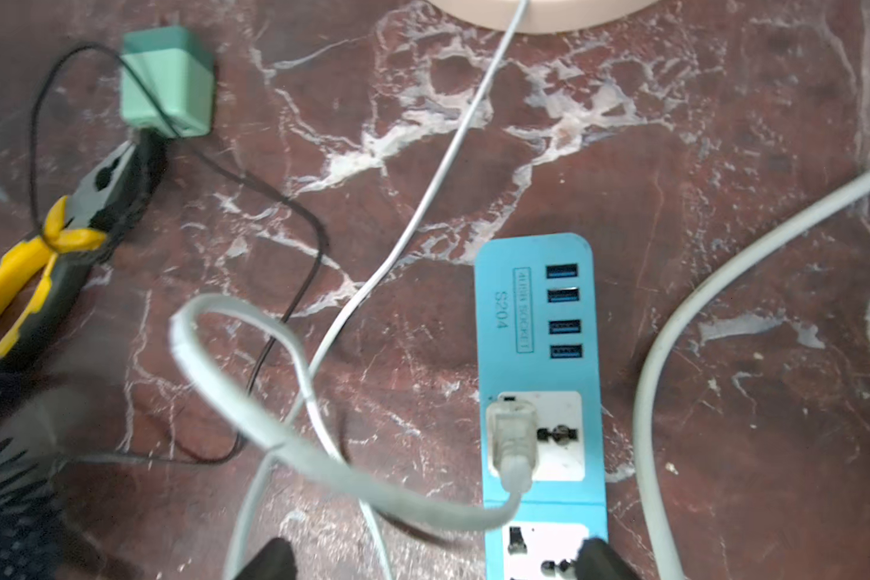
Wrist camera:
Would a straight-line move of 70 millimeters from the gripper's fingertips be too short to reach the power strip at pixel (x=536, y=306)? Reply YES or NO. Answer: YES
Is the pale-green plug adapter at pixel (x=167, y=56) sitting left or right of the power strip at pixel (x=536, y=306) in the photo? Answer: left
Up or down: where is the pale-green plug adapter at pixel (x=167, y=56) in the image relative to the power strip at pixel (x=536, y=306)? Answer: up
